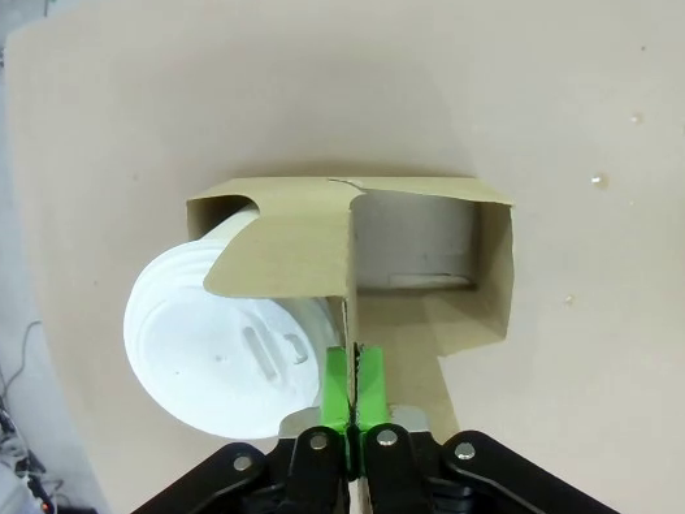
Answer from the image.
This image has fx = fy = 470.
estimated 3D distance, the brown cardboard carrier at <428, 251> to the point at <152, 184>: 0.21 metres
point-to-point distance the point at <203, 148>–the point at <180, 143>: 0.02 metres
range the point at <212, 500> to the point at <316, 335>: 0.09 metres
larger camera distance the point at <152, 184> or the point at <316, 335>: the point at <152, 184>
